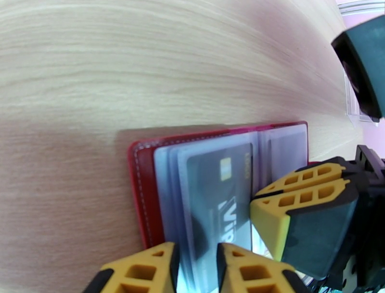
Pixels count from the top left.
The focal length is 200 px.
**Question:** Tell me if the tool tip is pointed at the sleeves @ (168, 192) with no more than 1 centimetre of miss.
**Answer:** nope

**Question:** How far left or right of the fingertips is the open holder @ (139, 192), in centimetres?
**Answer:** 2.6 centimetres to the left, more or less.

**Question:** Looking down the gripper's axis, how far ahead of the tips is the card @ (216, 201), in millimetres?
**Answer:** About 21 millimetres.

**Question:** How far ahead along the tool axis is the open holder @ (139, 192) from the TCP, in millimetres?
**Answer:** About 9 millimetres along the axis.

